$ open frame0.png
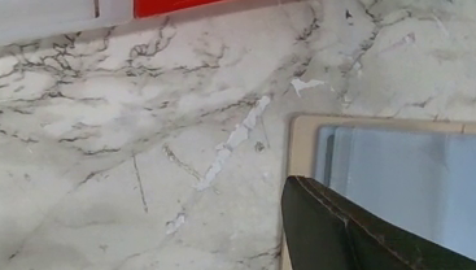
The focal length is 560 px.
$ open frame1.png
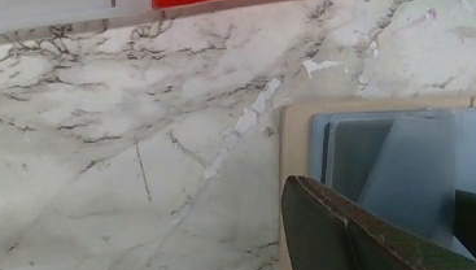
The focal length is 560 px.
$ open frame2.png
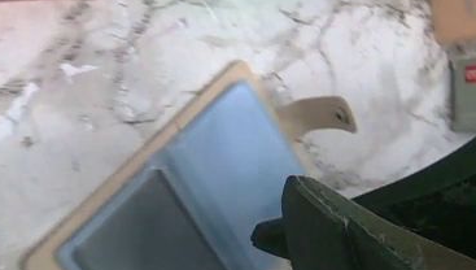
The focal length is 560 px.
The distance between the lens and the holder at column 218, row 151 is 29 centimeters.
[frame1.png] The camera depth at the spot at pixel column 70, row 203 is 25 centimeters.
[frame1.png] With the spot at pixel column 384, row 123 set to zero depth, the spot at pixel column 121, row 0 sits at -8 centimeters.
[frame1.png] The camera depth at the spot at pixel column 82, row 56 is 25 centimeters.
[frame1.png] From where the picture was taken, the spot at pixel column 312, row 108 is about 29 centimeters away.
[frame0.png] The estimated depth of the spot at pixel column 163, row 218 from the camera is 28 centimeters.
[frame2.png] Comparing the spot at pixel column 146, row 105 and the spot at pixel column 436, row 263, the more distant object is the spot at pixel column 146, row 105.
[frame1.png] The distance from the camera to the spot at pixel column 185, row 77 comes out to 26 centimeters.
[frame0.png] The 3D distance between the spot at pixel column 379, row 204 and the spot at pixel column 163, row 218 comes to 12 centimeters.
